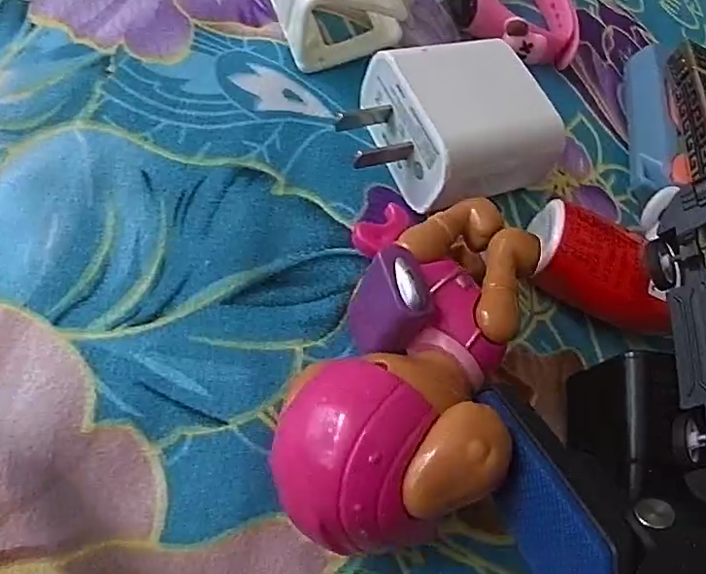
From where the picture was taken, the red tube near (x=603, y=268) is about 146 millimetres away.
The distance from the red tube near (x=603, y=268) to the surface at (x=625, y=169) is 64 millimetres.
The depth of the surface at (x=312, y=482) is 97 millimetres.
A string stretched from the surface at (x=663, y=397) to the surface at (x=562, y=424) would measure 29 millimetres.
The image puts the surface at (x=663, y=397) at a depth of 125 millimetres.
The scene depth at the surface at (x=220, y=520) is 117 millimetres.
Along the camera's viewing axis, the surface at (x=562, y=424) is 146 millimetres out.
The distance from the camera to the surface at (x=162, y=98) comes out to 150 millimetres.
